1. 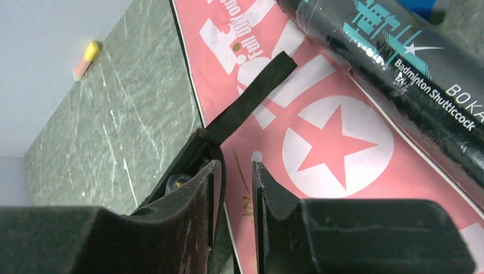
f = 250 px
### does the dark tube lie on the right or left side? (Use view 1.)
right

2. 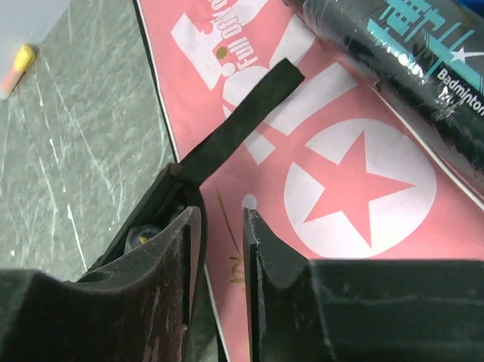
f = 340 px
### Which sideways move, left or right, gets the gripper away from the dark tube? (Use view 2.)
left

